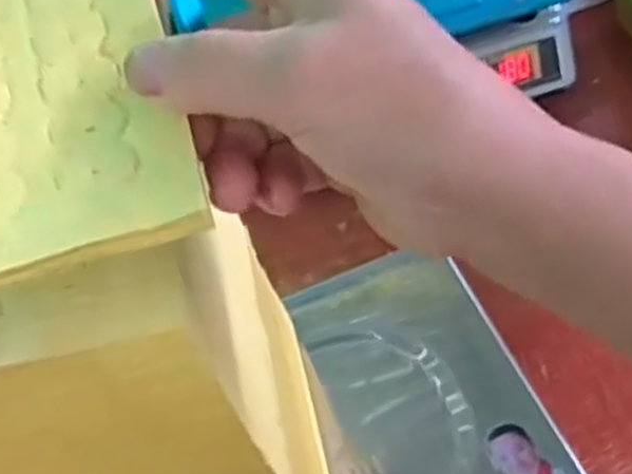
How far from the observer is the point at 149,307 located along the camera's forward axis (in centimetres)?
26.6

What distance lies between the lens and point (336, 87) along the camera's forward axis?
22.9 centimetres

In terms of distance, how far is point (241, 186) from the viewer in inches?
10.70

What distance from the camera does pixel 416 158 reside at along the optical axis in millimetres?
230

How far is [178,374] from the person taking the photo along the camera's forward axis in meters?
0.272

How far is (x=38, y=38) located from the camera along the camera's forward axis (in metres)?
0.293

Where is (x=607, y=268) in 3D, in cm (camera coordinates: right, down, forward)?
(8.5, 0.9, 23.0)

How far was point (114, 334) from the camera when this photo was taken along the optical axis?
0.263 m

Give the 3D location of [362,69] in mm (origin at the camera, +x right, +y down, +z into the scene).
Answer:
(14, -45, 229)

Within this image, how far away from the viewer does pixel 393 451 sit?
0.466 m

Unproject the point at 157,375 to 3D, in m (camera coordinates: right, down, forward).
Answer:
(-0.045, 0.043, 0.271)

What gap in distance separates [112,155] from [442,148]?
99 millimetres

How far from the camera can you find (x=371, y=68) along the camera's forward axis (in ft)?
0.748

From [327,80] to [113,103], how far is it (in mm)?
78

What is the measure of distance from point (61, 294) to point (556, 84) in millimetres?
581

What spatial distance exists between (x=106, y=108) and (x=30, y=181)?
0.102 ft
